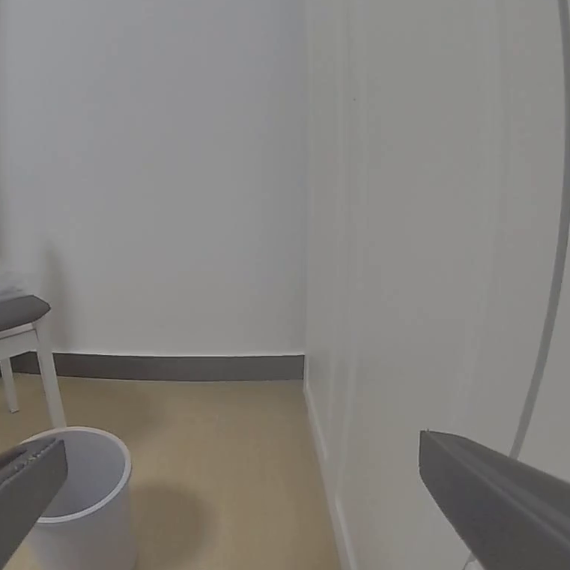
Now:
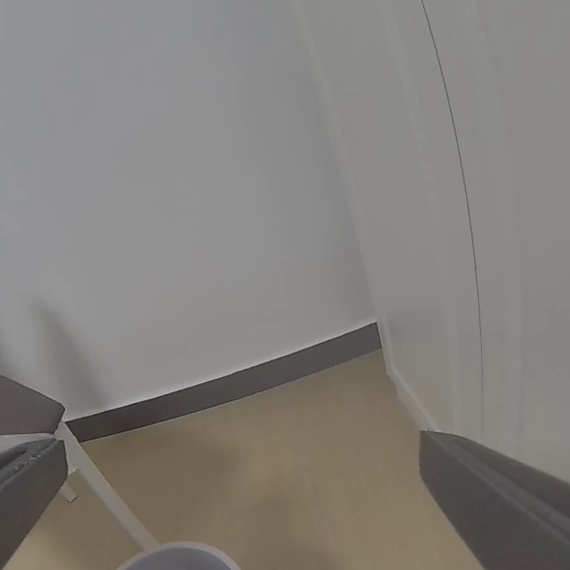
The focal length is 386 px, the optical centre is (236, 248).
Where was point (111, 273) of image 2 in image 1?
[117, 240]
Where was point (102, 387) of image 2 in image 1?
[77, 332]
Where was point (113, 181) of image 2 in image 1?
[145, 171]
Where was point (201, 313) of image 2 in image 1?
[176, 297]
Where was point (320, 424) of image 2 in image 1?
[238, 416]
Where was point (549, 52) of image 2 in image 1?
[382, 145]
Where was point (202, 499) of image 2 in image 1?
[122, 438]
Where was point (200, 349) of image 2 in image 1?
[165, 326]
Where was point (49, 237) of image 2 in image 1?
[81, 196]
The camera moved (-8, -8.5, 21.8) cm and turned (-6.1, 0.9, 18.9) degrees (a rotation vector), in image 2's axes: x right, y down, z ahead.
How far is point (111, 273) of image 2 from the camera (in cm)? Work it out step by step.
In image 1: (117, 240)
Lens distortion: small
With the camera's turn undone = (117, 240) rotated by (6.1, -0.9, -18.9) degrees = (107, 240)
Shift in y = 240 − 273 = -33 px
Pixels from centre = 240 − 248 = -8 px
Depth = (focal length × move down − pixels from centre × move ahead) ÷ shift = (386 × (-8.5) − (-8) × 21.8) ÷ (-33) = (-3281 − (-174.4)) ÷ (-33) = -3106.6 ÷ (-33) = 94.1 cm
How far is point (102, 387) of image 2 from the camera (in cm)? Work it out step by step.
In image 1: (77, 332)
Lens distortion: too large to triangulate
Depth by eye ≈ 104.7 cm
